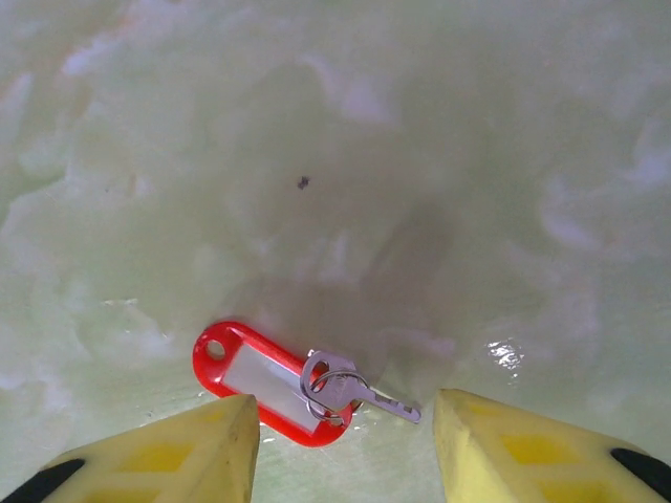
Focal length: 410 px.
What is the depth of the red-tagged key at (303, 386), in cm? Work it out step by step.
Real size ≈ 2.7 cm
Endpoints: (278, 430), (324, 352)
Apparent size = √((324 - 278)² + (430 - 352)²) = 91 px
Depth = focal length · real size / apparent size = 410 · 2.7 / 91 = 12.2 cm
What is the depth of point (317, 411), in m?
0.116
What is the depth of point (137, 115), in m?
0.110
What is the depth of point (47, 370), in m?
0.121
